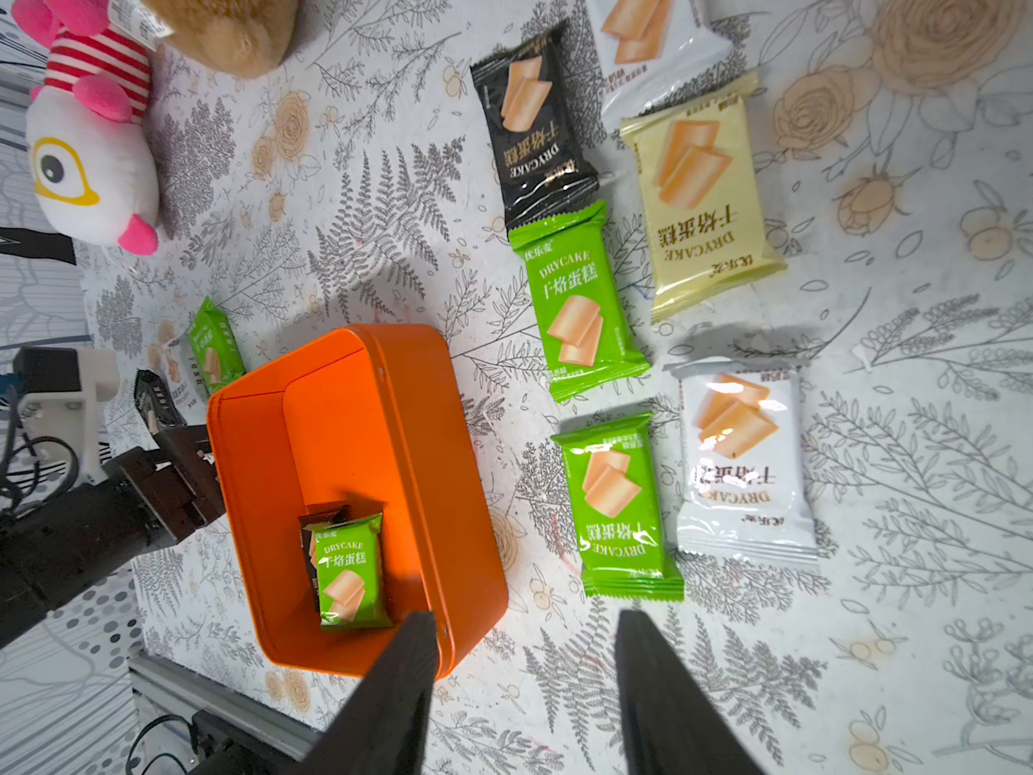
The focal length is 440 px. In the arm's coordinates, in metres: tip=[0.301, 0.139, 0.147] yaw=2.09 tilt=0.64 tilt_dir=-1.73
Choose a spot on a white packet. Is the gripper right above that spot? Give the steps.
White packet: at (744, 515)
Where the gripper would land: (661, 486)
Error right in the image ~ 0.035 m
Error up in the image ~ -0.006 m
Image right, in the arm's axes = (cos(yaw), sin(yaw)) = (cos(2.09), sin(2.09)) = (-0.496, 0.868)
Image up, in the arm's axes = (-sin(yaw), cos(yaw)) = (-0.868, -0.496)
Move = error right * image right + error up * image up = 0.035 * (-0.496, 0.868) + (-0.006) * (-0.868, -0.496) = (-0.012, 0.033) m
New position = tip + move = (0.301, 0.139) + (-0.012, 0.033) = (0.289, 0.172) m
Length of the move = sqrt((-0.012)**2 + 0.033**2) = 0.035 m
Lined up (within 0.02 m)? 0.035 >= 0.02, so no
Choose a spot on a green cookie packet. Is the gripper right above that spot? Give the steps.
Green cookie packet: at (611, 472)
Where the gripper would land: (661, 486)
Error right in the image ~ -0.022 m
Error up in the image ~ 0.004 m
Image right, in the arm's axes = (cos(yaw), sin(yaw)) = (cos(2.09), sin(2.09)) = (-0.496, 0.868)
Image up, in the arm's axes = (-sin(yaw), cos(yaw)) = (-0.868, -0.496)
Move = error right * image right + error up * image up = -0.022 * (-0.496, 0.868) + 0.004 * (-0.868, -0.496) = (0.007, -0.021) m
New position = tip + move = (0.301, 0.139) + (0.007, -0.021) = (0.308, 0.118) m
Length of the move = sqrt(0.007**2 + (-0.021)**2) = 0.022 m
Lined up (within 0.02 m)? 0.022 >= 0.02, so no
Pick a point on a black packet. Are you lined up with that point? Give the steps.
Black packet: at (546, 175)
Where the gripper would land: (661, 486)
Error right in the image ~ -0.054 m
Error up in the image ~ 0.135 m
Image right, in the arm's axes = (cos(yaw), sin(yaw)) = (cos(2.09), sin(2.09)) = (-0.496, 0.868)
Image up, in the arm's axes = (-sin(yaw), cos(yaw)) = (-0.868, -0.496)
Move = error right * image right + error up * image up = -0.054 * (-0.496, 0.868) + 0.135 * (-0.868, -0.496) = (-0.090, -0.114) m
New position = tip + move = (0.301, 0.139) + (-0.090, -0.114) = (0.211, 0.025) m
Length of the move = sqrt((-0.090)**2 + (-0.114)**2) = 0.145 m
Lined up (within 0.02 m)? 0.145 >= 0.02, so no
